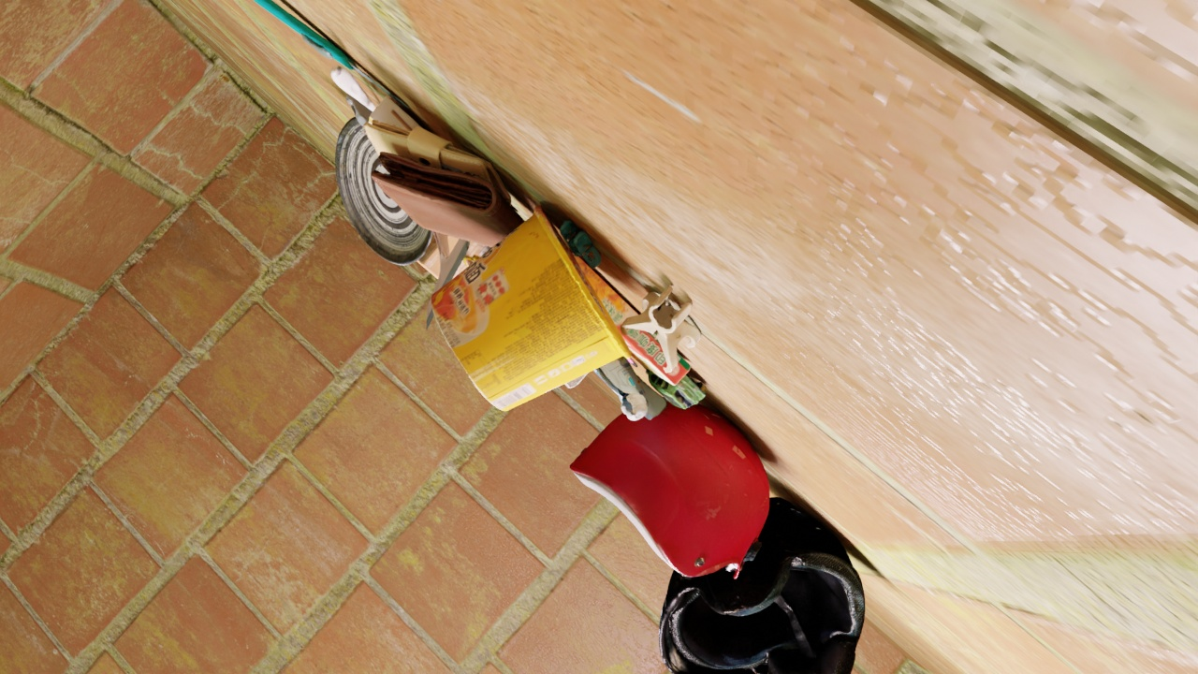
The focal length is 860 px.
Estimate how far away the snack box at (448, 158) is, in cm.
80.5
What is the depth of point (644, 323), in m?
0.777
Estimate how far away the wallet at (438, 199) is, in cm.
71.8
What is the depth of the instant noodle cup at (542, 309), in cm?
66.6
